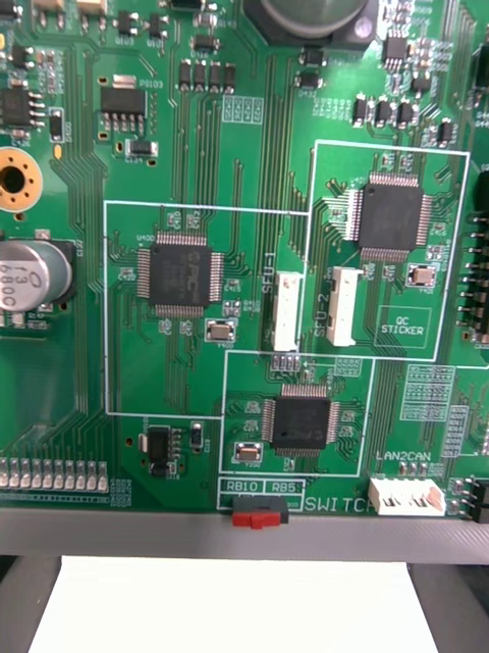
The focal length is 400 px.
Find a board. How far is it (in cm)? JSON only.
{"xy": [164, 205], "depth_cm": 6.3}
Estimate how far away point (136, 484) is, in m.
0.074
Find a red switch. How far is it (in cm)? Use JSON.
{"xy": [260, 517], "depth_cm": 7.0}
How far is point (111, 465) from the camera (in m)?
0.073
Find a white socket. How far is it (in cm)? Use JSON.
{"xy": [406, 497], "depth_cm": 7.4}
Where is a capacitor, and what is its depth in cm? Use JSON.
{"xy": [35, 270], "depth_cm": 5.5}
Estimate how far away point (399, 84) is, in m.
0.061
